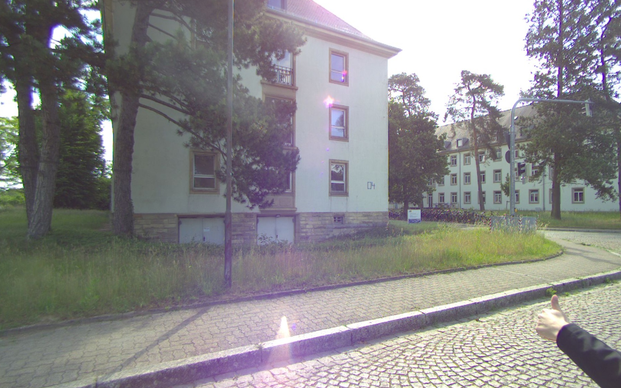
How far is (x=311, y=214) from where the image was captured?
829 inches

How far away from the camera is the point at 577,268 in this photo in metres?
7.74

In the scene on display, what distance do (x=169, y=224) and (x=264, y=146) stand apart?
7703 mm

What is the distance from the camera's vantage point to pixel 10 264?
6.10 meters

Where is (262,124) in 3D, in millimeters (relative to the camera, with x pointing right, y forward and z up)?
(-1247, 8897, 1736)

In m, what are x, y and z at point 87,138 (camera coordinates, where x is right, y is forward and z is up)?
(-28.81, 44.70, 6.84)

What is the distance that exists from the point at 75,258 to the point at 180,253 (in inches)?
83.6

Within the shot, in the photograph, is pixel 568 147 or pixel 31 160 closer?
pixel 31 160

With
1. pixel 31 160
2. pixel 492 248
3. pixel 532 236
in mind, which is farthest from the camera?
pixel 31 160

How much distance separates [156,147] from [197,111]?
26.8 ft

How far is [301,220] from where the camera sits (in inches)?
814

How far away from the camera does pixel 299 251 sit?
8291 millimetres

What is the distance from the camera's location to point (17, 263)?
609 cm

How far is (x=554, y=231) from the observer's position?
19.2 metres

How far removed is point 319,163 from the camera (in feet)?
70.1

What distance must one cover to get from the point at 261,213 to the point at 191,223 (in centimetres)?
392

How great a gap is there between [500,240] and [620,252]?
5.64m

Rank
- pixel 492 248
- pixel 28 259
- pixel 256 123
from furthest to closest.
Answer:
pixel 492 248 → pixel 256 123 → pixel 28 259

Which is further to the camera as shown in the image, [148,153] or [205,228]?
[205,228]

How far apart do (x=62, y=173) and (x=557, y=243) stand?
4966cm

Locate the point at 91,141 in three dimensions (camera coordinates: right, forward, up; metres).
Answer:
(-28.47, 44.83, 6.50)

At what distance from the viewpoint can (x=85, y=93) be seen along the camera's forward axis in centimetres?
782
